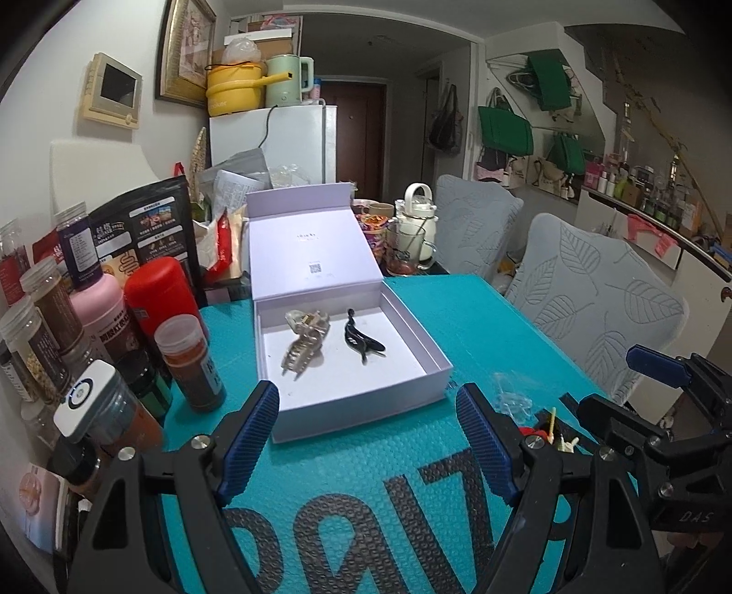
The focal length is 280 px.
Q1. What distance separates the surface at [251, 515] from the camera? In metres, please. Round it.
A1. 0.21

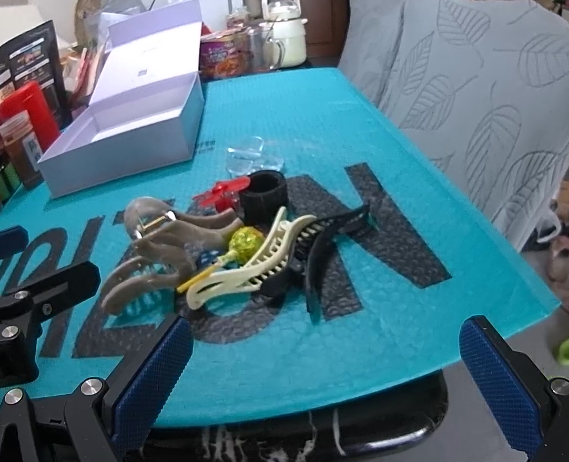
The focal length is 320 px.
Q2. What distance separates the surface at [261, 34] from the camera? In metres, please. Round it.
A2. 0.61

